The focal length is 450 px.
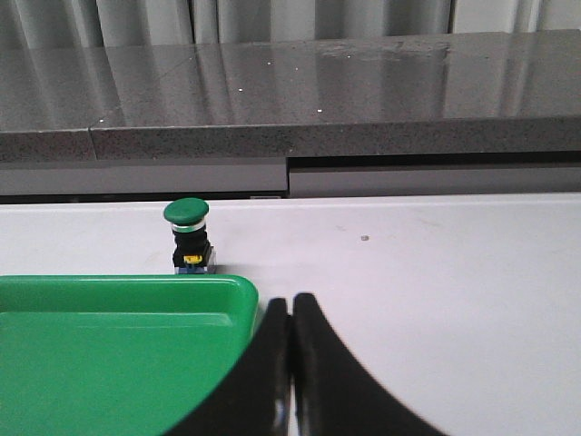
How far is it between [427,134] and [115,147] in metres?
0.35

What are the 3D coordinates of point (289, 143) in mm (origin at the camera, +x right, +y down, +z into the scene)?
(2, -72, 508)

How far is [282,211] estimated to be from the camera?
526mm

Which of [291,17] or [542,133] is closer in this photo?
[542,133]

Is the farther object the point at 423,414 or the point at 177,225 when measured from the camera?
the point at 177,225

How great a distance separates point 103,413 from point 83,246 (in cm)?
22.7

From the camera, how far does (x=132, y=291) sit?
37.6cm

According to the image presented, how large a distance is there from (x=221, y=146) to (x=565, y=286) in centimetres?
36.7

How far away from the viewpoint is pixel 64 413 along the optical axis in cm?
29.5

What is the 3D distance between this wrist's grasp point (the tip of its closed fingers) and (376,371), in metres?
0.23

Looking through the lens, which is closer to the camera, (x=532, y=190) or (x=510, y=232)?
(x=510, y=232)

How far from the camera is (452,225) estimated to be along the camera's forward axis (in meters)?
0.48

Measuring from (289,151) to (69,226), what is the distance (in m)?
0.27

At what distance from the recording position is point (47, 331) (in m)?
0.36

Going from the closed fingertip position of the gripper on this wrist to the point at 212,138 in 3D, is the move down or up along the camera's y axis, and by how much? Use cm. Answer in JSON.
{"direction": "up", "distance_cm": 11.1}

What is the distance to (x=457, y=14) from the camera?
3.359ft

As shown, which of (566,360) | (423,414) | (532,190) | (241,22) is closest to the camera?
(423,414)

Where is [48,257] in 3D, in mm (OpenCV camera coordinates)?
(-246, 51, 464)

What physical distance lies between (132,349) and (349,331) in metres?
0.17

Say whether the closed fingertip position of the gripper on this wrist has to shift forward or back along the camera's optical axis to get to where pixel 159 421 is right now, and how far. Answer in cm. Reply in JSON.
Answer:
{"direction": "forward", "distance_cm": 17.1}

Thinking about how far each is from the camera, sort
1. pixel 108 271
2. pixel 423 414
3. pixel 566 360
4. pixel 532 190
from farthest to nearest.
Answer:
pixel 532 190 → pixel 108 271 → pixel 566 360 → pixel 423 414

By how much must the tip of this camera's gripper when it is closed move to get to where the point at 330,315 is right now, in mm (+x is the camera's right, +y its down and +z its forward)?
(33, 57, 252)

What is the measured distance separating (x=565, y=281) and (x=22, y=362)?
447 millimetres

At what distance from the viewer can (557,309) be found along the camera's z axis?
1.192ft

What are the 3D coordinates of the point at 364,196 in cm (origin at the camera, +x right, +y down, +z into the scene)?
(9.6, -1.3, 55.5)

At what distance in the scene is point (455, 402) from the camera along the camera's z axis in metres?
0.29

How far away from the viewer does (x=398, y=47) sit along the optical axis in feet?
2.90
